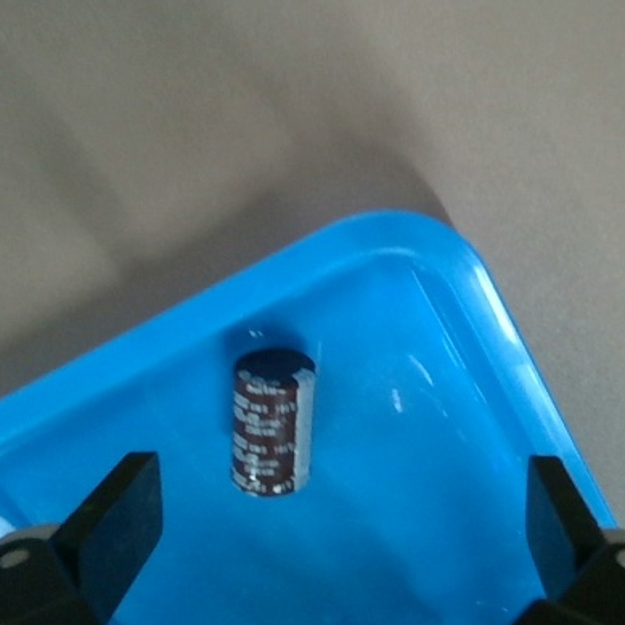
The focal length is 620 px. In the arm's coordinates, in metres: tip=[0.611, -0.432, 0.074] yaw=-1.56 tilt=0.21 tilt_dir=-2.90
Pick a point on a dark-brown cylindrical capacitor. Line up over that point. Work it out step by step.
Dark-brown cylindrical capacitor: pixel (275, 378)
Going straight down, the gripper lands at: (345, 361)
Error right in the image ≈ -0.023 m
Error up in the image ≈ 0.005 m (measured parallel to the ground, though from here the point appears below the landing spot)
Image right, in the arm's axes = (cos(yaw), sin(yaw)) = (cos(-1.56), sin(-1.56)) = (0.011, -1.000)
Image up, in the arm's axes = (-sin(yaw), cos(yaw)) = (1.000, 0.011)
Move = error right * image right + error up * image up = -0.023 * (0.011, -1.000) + 0.005 * (1.000, 0.011) = (0.005, 0.023) m
Target = tip + move = (0.611, -0.432) + (0.005, 0.023) = (0.616, -0.409) m
Length of the move = sqrt(0.005^2 + 0.023^2) = 0.024 m
Lined up already (within 0.02 m)? 0.024 >= 0.02, so no
